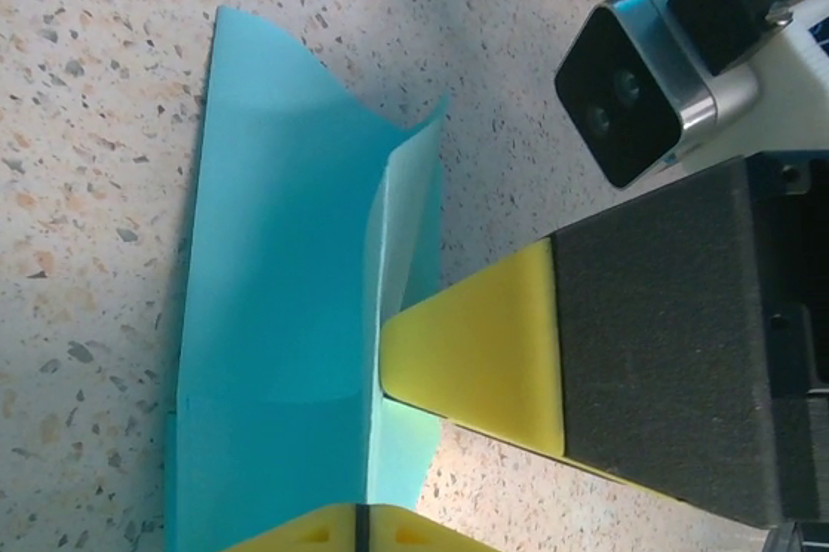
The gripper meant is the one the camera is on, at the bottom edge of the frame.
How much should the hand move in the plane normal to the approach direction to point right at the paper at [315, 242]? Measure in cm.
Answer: Aligning the claw with the paper at [315, 242] in the gripper's own frame takes 1.4 cm to the left and 2.1 cm up.
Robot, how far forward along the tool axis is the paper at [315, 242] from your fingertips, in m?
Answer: 0.082 m from the fingertips.
